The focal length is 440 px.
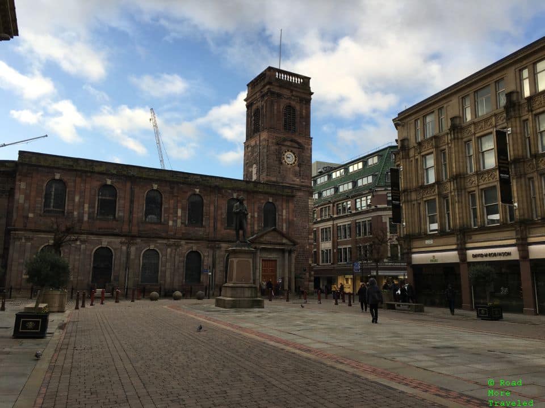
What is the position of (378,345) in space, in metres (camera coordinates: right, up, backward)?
(2.87, -3.84, -11.95)

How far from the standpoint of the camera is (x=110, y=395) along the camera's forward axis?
6.87 m

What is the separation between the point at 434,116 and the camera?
3306 centimetres

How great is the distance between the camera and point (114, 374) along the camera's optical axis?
8.34 meters

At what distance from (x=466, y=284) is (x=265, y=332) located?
19051 millimetres

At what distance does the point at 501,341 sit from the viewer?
532 inches

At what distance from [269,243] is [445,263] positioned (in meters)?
20.3

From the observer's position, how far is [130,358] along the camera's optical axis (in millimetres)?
9922

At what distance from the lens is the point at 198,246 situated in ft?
150

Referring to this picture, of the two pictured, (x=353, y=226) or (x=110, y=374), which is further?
(x=353, y=226)

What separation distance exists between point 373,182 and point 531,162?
1400 inches

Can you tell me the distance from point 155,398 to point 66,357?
14.5 ft

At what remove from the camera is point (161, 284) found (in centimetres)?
4294

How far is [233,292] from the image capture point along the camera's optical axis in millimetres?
25234

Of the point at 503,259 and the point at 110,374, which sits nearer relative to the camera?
the point at 110,374

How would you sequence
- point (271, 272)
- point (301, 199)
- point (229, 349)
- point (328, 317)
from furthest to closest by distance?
1. point (301, 199)
2. point (271, 272)
3. point (328, 317)
4. point (229, 349)

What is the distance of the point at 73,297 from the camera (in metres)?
38.7

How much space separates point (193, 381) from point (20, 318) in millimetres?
7673

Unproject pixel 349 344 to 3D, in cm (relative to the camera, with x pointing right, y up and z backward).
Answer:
(212, -385, -1209)

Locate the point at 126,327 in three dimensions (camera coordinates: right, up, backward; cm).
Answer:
(-530, -449, -1605)

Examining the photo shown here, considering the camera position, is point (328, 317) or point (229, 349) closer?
point (229, 349)

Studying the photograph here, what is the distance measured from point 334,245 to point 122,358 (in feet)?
187

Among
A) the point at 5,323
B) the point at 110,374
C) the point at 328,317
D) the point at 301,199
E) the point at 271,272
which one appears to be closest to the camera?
the point at 110,374
